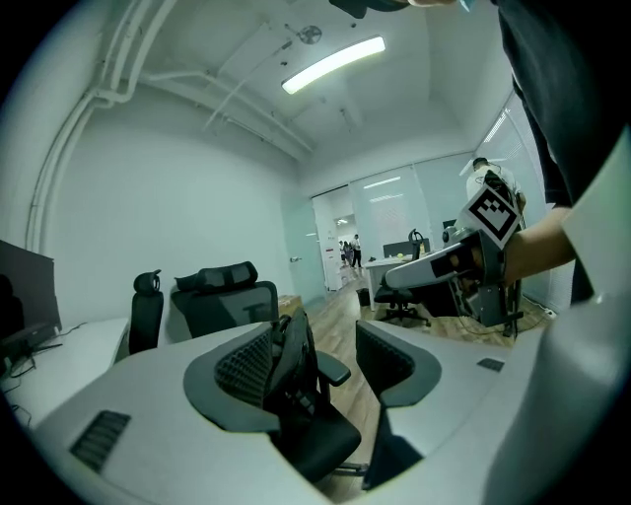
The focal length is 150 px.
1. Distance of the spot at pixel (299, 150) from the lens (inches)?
about 121.9 inches
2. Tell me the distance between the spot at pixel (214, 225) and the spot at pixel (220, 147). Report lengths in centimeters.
about 123.0 centimeters
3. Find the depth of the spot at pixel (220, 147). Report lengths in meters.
about 1.741 meters
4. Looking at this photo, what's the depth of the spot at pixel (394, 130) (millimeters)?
about 2304 millimeters
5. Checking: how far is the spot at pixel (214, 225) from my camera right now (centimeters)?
about 163.1 centimeters
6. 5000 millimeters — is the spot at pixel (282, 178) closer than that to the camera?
yes
